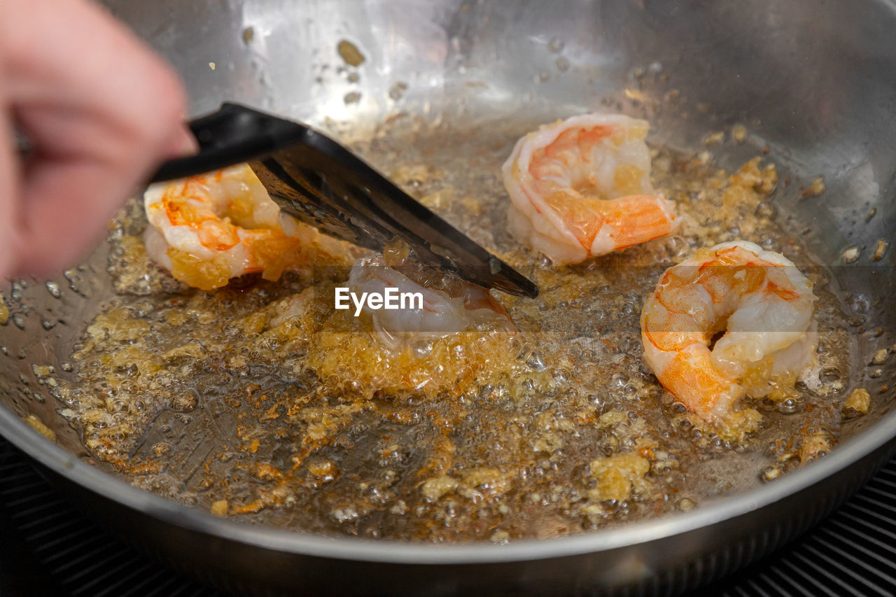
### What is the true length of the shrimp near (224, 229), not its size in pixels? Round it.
about 0.06 m

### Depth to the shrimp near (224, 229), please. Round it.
about 0.35 m

